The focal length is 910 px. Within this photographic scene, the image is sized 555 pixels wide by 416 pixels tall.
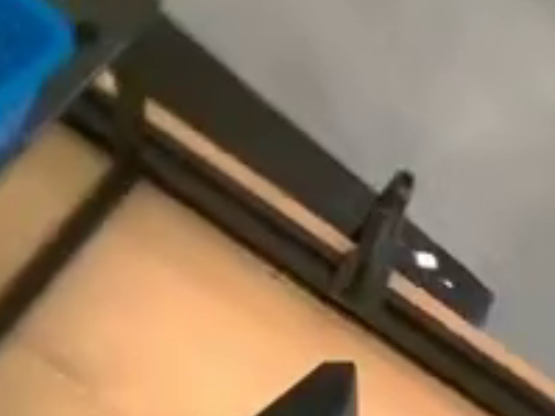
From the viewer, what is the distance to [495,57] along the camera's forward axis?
5.186 ft

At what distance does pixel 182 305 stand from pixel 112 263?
1.52 inches

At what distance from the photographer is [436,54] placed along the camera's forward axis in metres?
1.555

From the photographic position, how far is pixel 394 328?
45.1 centimetres

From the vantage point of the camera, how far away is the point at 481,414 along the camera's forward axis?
457 millimetres

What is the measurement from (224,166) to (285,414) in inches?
14.96

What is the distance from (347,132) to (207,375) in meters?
1.052

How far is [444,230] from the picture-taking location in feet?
4.711

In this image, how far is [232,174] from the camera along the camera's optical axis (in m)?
0.462

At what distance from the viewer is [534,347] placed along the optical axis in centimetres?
139.5

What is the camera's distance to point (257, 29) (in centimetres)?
149.6

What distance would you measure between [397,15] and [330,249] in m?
1.180

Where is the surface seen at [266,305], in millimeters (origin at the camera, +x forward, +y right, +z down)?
(459, -4, 49)

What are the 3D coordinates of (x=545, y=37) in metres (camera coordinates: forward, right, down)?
(1.623, 0.492, -0.312)

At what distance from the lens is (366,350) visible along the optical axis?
0.459 meters

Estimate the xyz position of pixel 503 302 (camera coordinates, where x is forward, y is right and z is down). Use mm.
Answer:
(1409, 362, 151)

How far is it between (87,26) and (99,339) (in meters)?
0.171
